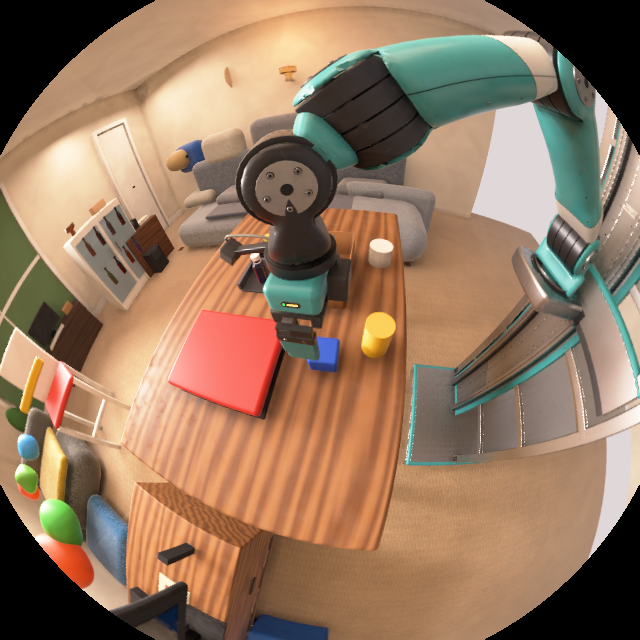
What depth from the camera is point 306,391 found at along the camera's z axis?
0.436 m

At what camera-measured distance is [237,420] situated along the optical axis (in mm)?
406

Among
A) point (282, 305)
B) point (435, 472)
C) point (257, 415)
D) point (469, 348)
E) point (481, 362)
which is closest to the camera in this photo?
point (282, 305)

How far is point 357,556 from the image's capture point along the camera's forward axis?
635 millimetres

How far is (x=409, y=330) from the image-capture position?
139.9 cm

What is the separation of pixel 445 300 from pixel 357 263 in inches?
48.82

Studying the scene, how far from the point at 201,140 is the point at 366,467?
339.7cm

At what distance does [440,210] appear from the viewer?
2334mm

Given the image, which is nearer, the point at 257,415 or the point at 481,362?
the point at 257,415

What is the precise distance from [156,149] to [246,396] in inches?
163.73

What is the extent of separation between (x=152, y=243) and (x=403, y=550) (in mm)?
3560

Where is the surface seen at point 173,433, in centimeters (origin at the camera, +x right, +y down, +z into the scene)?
(-34.9, 27.1, 38.4)

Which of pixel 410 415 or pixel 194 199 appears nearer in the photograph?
pixel 410 415

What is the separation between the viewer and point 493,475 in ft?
2.499

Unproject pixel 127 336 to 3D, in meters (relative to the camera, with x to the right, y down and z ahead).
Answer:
(-1.954, 0.168, 1.584)

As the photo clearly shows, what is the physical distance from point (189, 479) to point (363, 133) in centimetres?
60.2

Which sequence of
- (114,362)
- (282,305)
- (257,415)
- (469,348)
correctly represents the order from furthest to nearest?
(114,362) → (469,348) → (257,415) → (282,305)

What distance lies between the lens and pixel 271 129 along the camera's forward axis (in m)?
1.572

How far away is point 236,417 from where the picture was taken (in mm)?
409

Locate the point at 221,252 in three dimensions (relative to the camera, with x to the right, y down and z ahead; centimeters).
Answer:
(-11.5, -7.9, 22.8)

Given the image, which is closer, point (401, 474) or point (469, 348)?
point (401, 474)

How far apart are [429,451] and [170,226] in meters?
4.329

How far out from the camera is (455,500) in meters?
0.741
